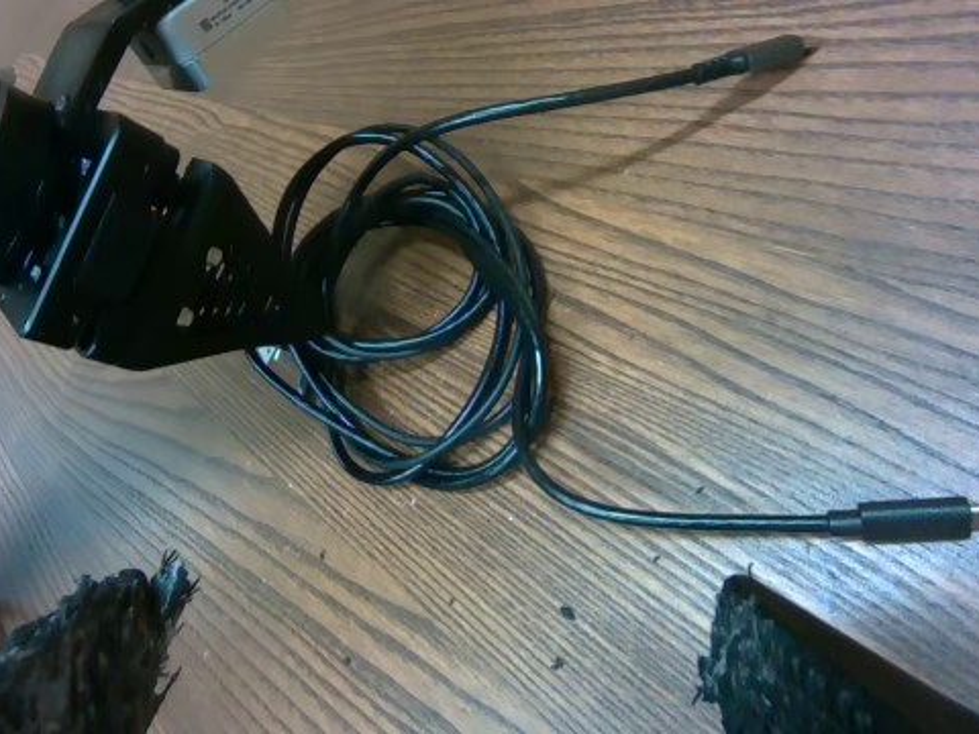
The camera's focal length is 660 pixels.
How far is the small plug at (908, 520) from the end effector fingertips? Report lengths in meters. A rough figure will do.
0.14 meters.
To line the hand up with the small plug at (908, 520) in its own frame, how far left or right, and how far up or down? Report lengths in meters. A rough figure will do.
Right: 0.12 meters, down: 0.03 meters.
